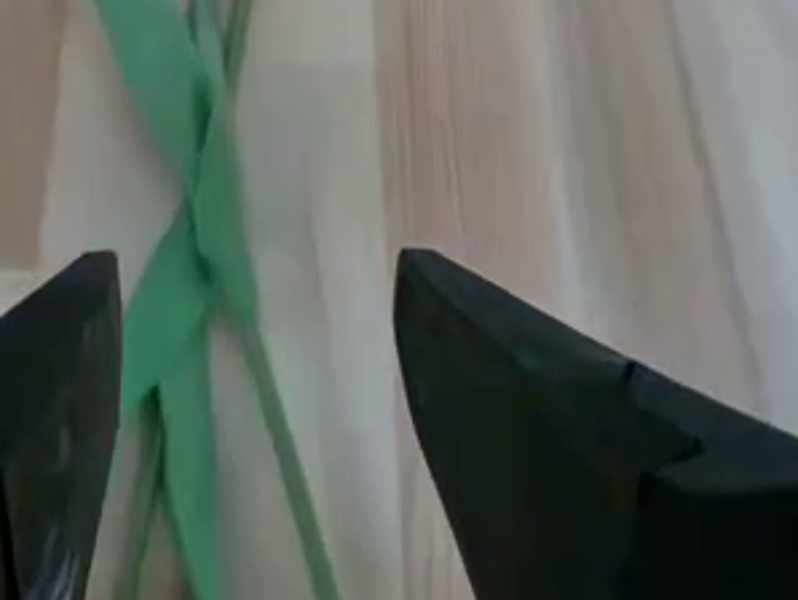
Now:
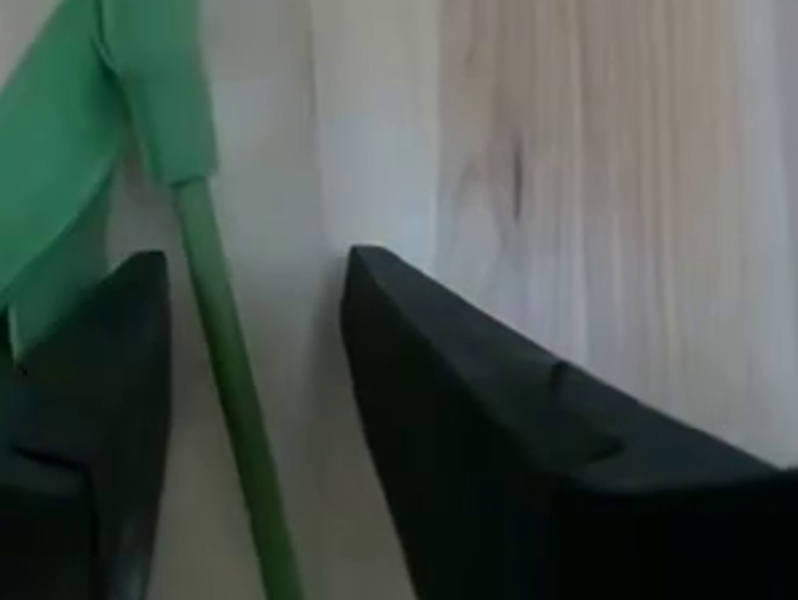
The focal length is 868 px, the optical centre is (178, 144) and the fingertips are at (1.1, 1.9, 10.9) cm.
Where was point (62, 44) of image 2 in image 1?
[174, 249]
